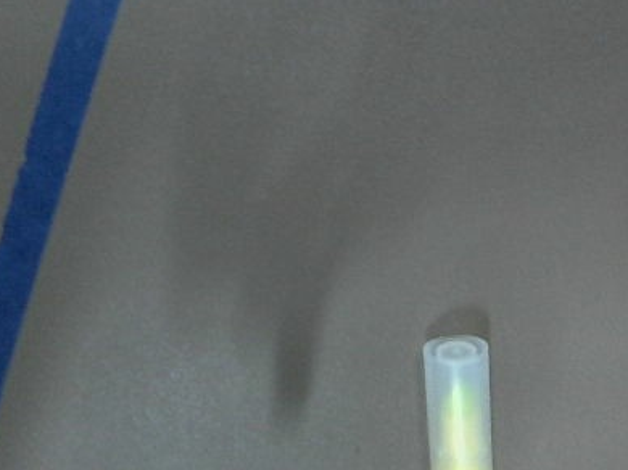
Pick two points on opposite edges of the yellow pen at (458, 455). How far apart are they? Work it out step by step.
Physical span: about 1.5 cm
Edge pixels: (430, 456), (490, 454)
Span in pixels = sqrt((490 - 430)^2 + (456 - 454)^2) = 60 px
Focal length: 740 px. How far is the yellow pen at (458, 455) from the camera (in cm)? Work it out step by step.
Distance from the camera = focal length * physical span / span in pixels = 740 * 1.5 / 60 = 18.5 cm
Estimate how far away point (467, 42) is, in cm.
17.2
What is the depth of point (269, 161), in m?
0.172
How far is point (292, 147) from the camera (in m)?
0.172
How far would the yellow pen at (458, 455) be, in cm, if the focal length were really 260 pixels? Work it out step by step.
Distance from the camera = focal length * physical span / span in pixels = 260 * 1.5 / 60 = 6.5 cm
